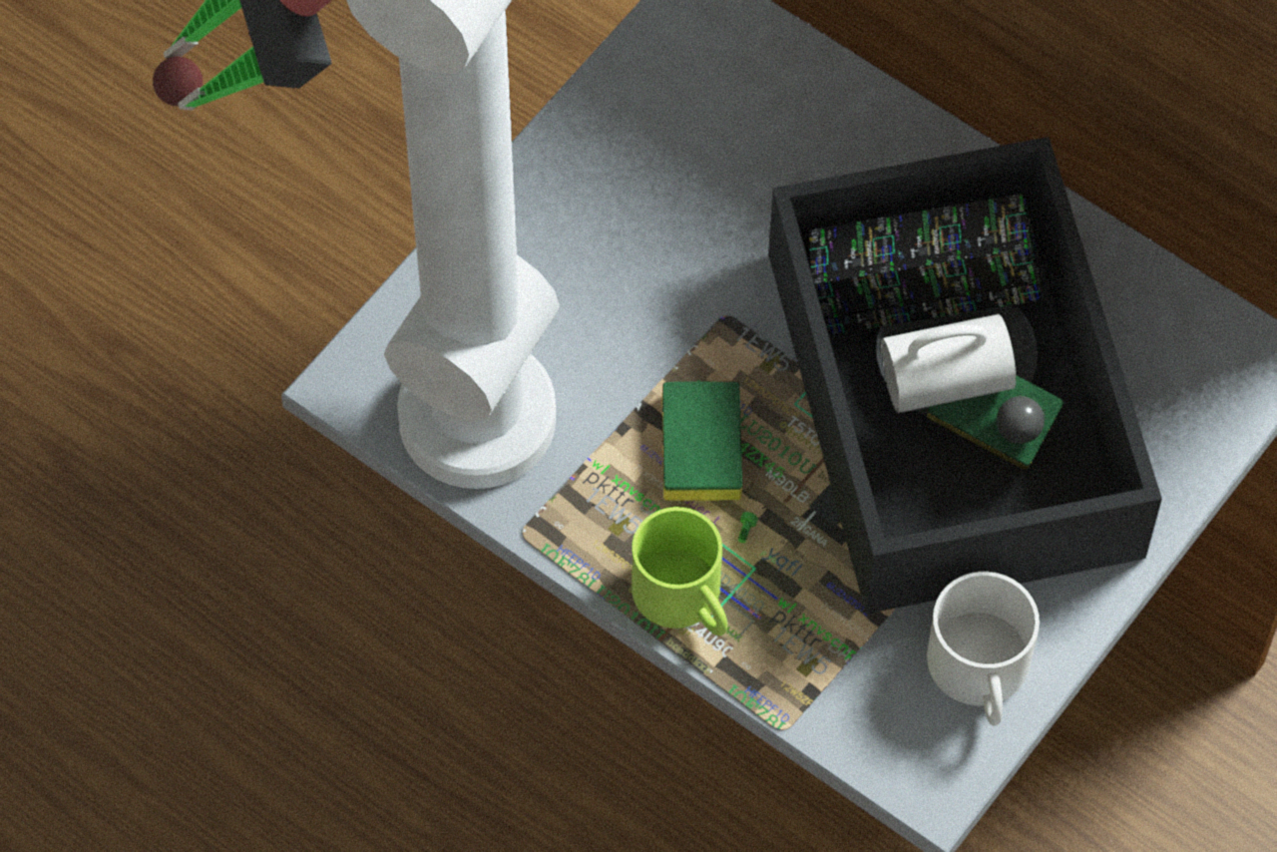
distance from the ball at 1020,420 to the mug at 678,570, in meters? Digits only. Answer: 0.33
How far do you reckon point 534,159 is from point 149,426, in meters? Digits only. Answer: 0.96
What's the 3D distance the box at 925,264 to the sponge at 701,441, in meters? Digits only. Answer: 0.26
